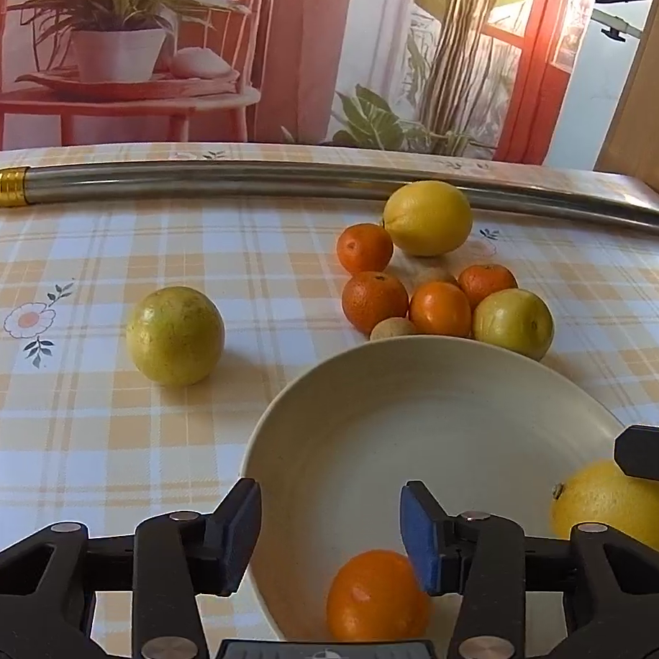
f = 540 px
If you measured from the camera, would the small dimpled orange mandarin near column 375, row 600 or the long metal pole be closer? the small dimpled orange mandarin
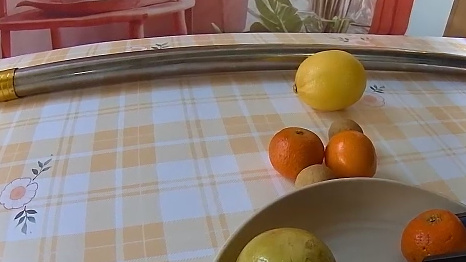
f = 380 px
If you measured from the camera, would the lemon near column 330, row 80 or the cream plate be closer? the cream plate
